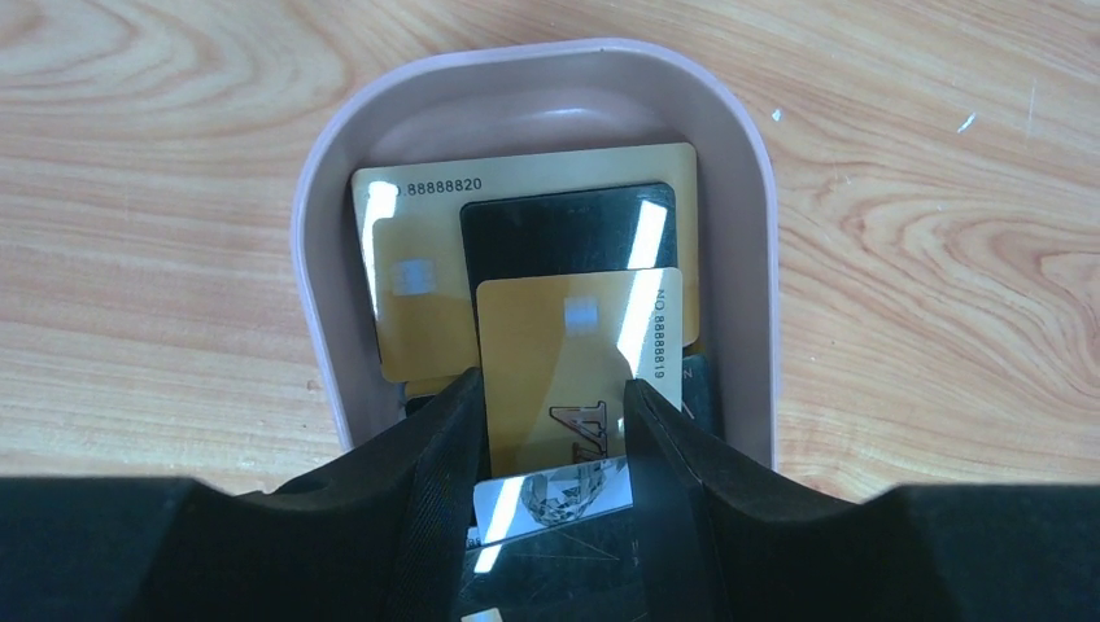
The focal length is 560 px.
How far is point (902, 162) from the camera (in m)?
0.172
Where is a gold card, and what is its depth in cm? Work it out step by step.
Location: (583, 331)
Edges: (485, 379), (681, 364)
Span in pixels = sqrt((681 - 485)^2 + (379 - 364)^2) = 197 px
Actual span ≈ 5.1 cm
Distance = focal length * actual span / span in pixels = 560 * 5.1 / 197 = 14.5 cm
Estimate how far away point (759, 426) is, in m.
0.152
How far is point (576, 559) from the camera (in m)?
0.156
